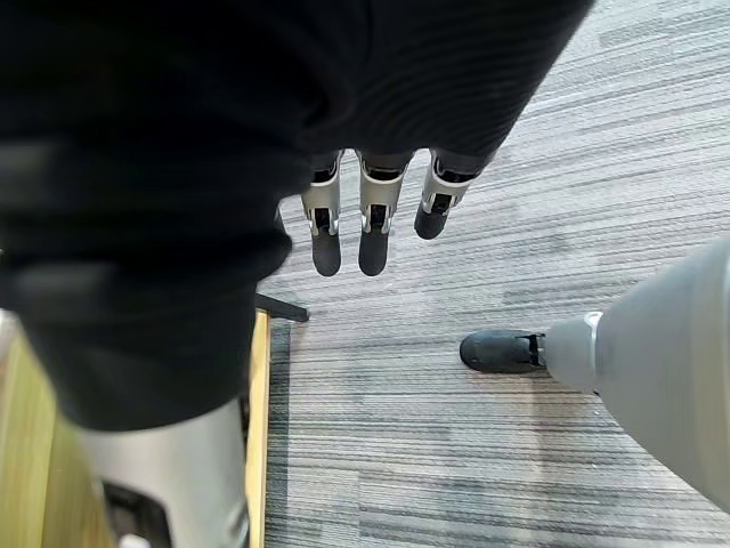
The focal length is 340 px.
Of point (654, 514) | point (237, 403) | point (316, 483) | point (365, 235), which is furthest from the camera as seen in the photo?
point (316, 483)

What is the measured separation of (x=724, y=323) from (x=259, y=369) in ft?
1.826

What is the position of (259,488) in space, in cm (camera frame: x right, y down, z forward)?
(-15.1, 31.5, 53.9)

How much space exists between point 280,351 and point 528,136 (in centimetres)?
59.4

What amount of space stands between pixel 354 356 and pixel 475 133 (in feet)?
1.870

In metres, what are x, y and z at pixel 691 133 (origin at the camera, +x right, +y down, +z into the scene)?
(0.492, -0.226, 0.495)

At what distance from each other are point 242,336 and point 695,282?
0.159 meters

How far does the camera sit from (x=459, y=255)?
1.925 ft

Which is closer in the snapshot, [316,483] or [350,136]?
[350,136]

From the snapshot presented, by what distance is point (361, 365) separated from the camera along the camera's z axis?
0.614 meters

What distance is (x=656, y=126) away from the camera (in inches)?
20.24

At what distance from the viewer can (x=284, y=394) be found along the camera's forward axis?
0.661 metres

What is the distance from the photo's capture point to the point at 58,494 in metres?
0.290

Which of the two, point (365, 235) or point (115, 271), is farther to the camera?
point (365, 235)

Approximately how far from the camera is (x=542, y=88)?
0.591m

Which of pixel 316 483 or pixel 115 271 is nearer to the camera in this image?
pixel 115 271

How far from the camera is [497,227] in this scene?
57.1 centimetres

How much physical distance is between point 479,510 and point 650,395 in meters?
0.455

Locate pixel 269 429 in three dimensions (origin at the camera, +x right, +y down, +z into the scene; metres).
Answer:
(-0.165, 0.273, 0.658)

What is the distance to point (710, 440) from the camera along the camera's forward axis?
0.110 metres

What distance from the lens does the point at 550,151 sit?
56.5 centimetres

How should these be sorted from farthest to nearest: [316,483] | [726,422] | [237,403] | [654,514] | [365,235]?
[316,483] > [654,514] > [365,235] > [726,422] > [237,403]

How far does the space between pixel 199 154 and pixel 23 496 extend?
36.3 centimetres
